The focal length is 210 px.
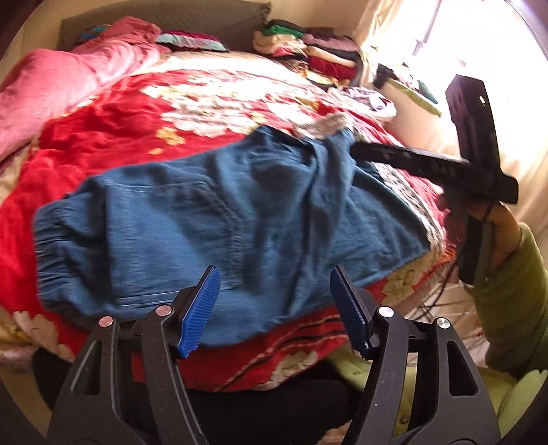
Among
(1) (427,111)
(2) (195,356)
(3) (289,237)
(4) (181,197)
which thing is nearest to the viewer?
(2) (195,356)

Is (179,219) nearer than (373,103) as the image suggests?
Yes

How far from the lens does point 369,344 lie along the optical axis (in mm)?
59

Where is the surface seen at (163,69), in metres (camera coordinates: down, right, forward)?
(-0.568, -0.418, 0.576)

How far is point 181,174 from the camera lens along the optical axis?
0.186m

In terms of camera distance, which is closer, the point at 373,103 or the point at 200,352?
the point at 200,352

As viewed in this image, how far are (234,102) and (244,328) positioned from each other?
0.398 m

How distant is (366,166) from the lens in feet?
1.082

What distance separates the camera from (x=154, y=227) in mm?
154

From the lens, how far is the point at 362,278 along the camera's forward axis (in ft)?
0.679

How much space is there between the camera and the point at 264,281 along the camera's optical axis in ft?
0.561

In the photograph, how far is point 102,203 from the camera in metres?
0.121

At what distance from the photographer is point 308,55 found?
4.636 ft

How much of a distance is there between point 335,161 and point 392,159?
0.112 m

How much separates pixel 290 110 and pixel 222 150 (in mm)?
292

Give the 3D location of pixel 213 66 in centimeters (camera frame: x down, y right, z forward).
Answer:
(-61.6, -24.4, 67.1)

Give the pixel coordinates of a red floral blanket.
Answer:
[103,137]

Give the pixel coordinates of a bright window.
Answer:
(480,41)

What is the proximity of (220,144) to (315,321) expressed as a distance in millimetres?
251
